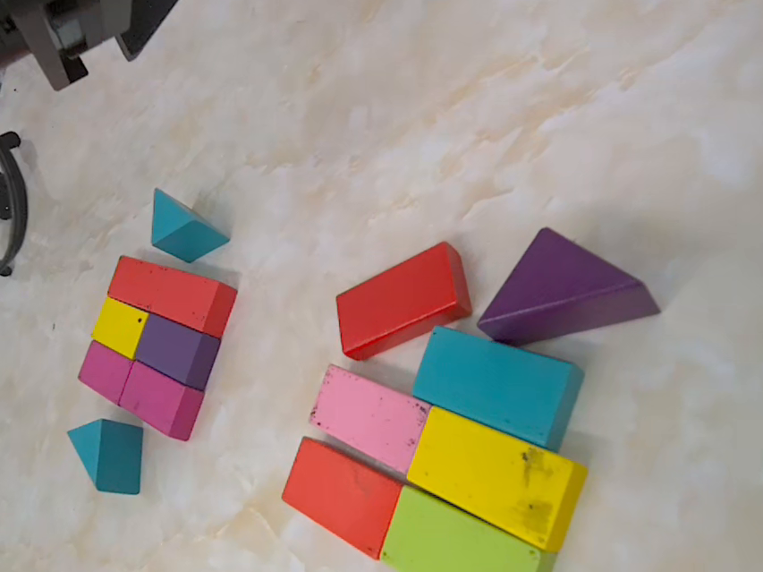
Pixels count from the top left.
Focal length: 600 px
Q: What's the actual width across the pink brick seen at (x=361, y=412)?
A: 2.9 cm
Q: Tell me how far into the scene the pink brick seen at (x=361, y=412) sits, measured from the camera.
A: 26.5 cm
